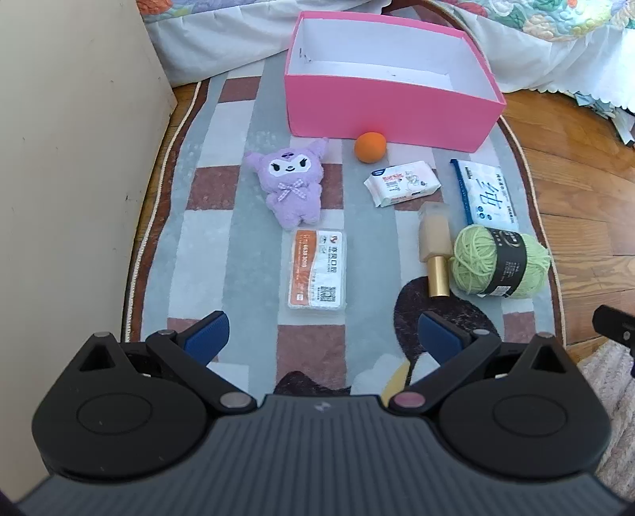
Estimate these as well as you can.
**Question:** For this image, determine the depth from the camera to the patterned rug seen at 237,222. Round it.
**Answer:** 36 centimeters

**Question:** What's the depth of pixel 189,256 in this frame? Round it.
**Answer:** 34 centimeters

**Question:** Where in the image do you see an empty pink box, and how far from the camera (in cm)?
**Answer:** 391,115, 35 centimeters

